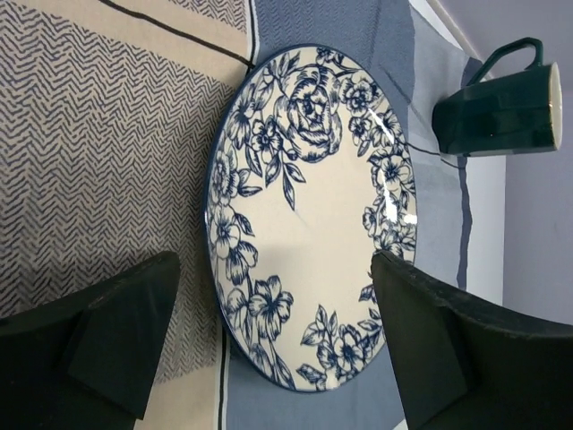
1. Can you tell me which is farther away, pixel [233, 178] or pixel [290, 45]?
pixel [290, 45]
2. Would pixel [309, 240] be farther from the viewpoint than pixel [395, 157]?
no
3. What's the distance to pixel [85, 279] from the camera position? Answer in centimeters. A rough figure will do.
13
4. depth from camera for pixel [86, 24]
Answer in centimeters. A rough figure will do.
13
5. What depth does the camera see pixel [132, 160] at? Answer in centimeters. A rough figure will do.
14
